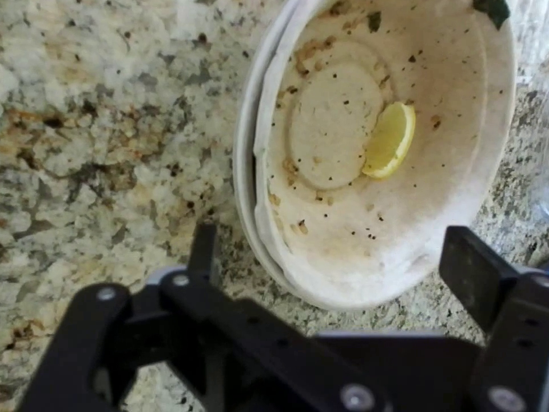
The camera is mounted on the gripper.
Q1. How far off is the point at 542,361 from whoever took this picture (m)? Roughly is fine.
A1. 0.08 m.

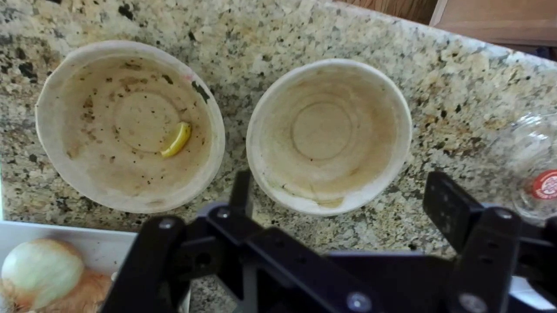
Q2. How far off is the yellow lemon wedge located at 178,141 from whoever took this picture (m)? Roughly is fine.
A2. 0.41 m.

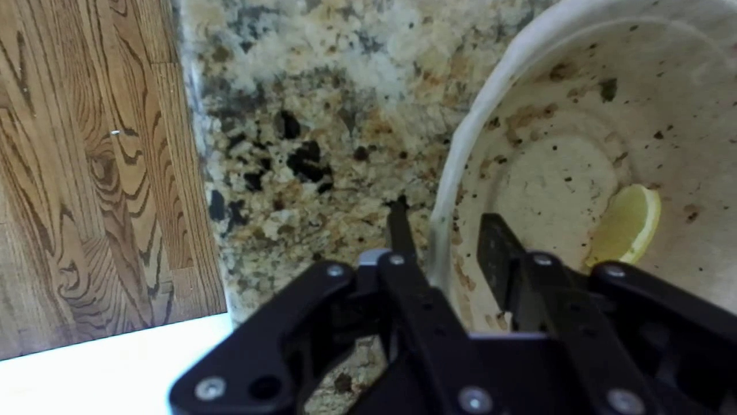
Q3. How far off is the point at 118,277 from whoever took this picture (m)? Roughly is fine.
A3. 1.03 m.

